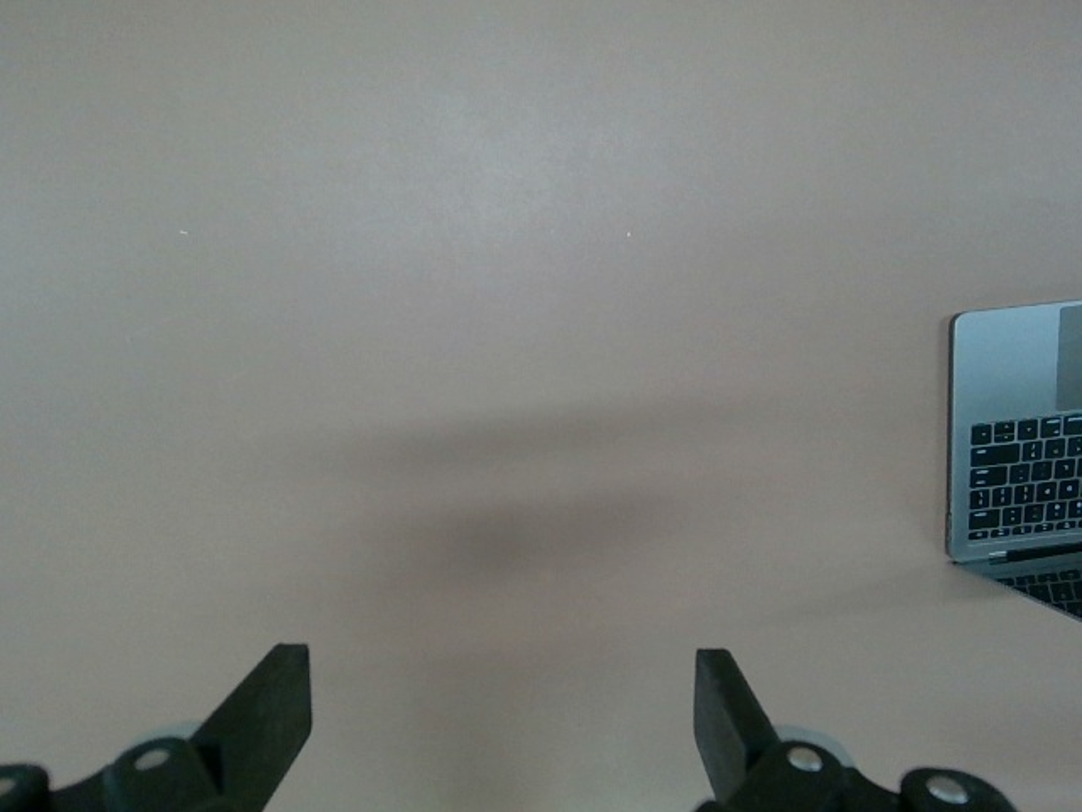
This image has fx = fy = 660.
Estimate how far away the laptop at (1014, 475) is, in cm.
55.4
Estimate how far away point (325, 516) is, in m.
0.524
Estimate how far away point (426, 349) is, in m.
0.502
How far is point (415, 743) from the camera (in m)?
0.566
